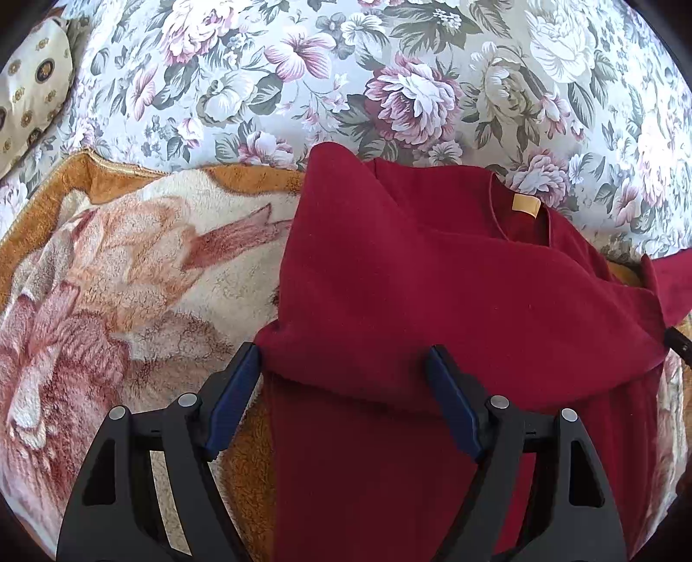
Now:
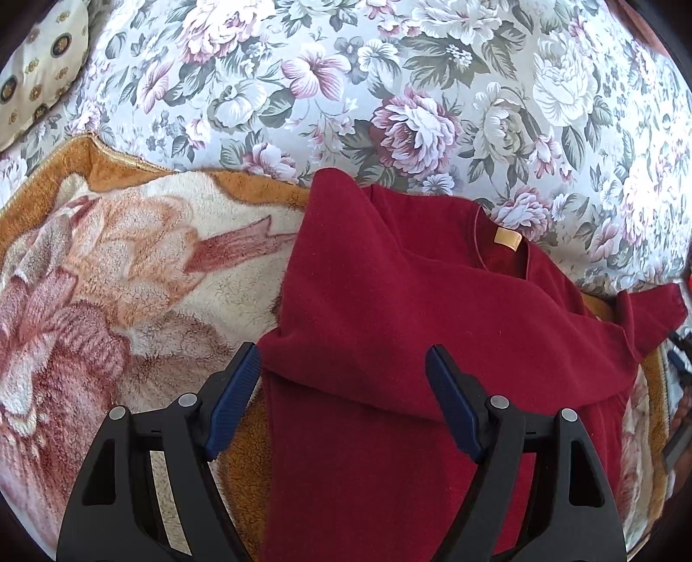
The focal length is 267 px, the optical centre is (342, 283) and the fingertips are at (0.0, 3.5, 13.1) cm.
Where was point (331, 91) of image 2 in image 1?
[319, 69]
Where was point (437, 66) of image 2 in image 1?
[426, 31]
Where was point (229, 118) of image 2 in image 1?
[219, 112]
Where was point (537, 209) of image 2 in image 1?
[553, 172]
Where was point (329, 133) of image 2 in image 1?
[322, 112]
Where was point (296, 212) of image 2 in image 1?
[297, 197]
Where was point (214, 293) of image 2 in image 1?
[212, 288]
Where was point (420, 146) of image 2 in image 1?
[420, 115]
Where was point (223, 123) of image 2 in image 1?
[214, 118]
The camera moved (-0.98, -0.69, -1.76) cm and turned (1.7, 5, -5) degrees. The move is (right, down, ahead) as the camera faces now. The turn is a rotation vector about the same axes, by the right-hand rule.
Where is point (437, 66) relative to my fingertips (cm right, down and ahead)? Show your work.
Match in image 1: (426, 31)
Lens distortion: too large to triangulate
Estimated depth ≈ 17.6 cm
Right of the camera ≈ 8.9 cm
Down from the camera ≈ -20.3 cm
Offset = (right, down, depth) − fingertips = (8.9, -20.3, 17.6) − (0.0, 3.5, 13.1) = (8.9, -23.8, 4.5) cm
If I closed now, would that point be between the fingertips? no
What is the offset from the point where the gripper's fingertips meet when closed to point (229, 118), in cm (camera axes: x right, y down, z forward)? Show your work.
Match in image 1: (219, 112)
Lens distortion: too large to triangulate
Estimated depth ≈ 21.6 cm
Right of the camera ≈ -11.5 cm
Down from the camera ≈ -16.7 cm
Offset = (right, down, depth) − fingertips = (-11.5, -16.7, 21.6) − (0.0, 3.5, 13.1) = (-11.5, -20.2, 8.5) cm
If I closed now, would that point be between the fingertips? no
